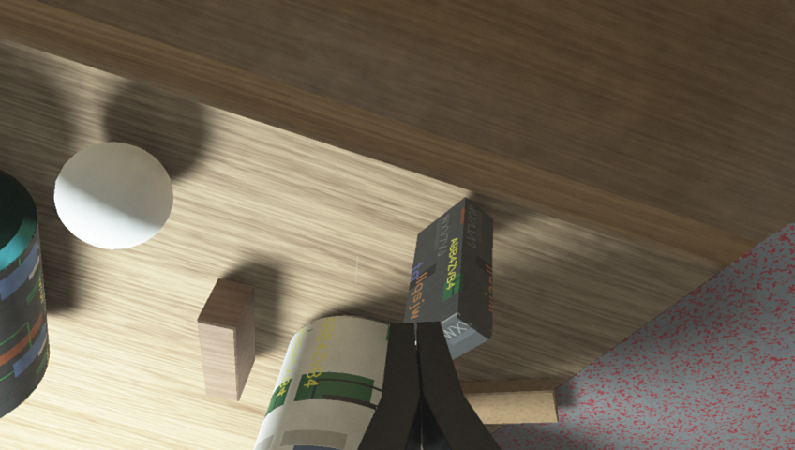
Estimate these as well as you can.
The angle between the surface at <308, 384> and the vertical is 0°.
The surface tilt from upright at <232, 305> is 0°.
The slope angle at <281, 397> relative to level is 89°.
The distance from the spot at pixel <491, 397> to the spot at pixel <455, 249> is 12.0 cm.
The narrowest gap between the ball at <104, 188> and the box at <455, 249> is 9.5 cm.
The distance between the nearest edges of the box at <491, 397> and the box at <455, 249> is 9.0 cm.
